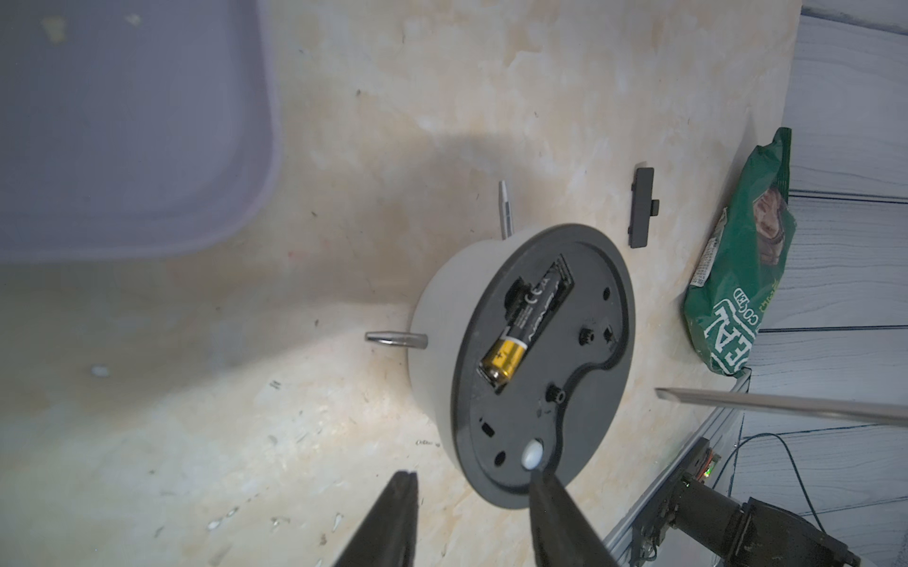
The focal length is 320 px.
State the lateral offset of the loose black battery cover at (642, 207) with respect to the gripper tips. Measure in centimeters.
Around 13.9 centimetres right.
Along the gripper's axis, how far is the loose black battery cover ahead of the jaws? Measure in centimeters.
I'd say 18.5 centimetres.
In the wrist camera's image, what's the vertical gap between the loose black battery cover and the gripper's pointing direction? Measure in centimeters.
3.6 centimetres up.
